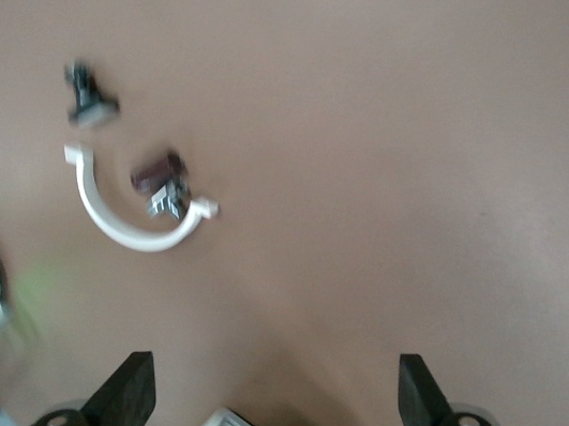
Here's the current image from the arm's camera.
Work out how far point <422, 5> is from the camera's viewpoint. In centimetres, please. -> 38.6 cm
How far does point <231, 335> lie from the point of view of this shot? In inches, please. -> 22.8 in
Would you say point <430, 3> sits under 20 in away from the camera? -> yes
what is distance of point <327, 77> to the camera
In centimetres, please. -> 43.0 cm
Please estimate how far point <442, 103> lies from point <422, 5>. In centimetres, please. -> 9.3 cm
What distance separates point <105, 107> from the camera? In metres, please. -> 0.485 m
